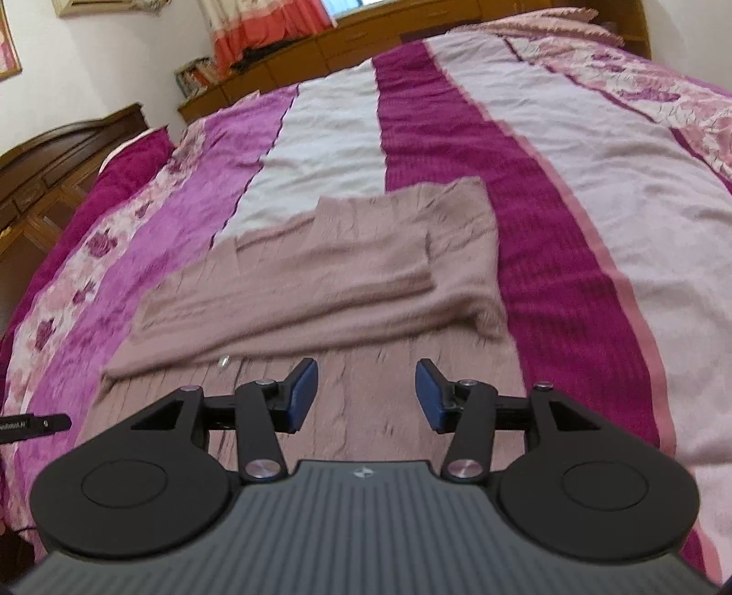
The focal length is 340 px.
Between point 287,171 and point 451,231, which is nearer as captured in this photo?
point 451,231

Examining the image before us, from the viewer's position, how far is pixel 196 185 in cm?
87.9

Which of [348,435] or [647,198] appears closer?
[348,435]

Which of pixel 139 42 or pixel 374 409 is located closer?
pixel 374 409

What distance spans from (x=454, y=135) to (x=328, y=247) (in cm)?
28.6

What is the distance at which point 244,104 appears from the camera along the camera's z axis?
1135 millimetres

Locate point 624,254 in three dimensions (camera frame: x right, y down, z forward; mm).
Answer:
(197, -24, 205)

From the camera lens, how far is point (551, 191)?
28.8 centimetres

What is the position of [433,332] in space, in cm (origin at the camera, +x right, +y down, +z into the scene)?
(4.6, 3.1, 22.7)

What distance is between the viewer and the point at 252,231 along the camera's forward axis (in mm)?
460

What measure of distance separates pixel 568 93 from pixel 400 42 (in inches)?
76.75

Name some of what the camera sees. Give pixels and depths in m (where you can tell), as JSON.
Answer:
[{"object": "cardigan", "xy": [347, 274], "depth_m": 0.290}, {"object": "headboard", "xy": [60, 155]}]

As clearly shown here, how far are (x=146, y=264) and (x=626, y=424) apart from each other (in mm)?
721

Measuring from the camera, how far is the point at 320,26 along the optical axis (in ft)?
6.43

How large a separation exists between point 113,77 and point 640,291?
2.61m

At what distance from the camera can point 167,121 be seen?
6.635ft

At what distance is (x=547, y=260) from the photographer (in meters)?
0.24

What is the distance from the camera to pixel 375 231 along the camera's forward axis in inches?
13.77
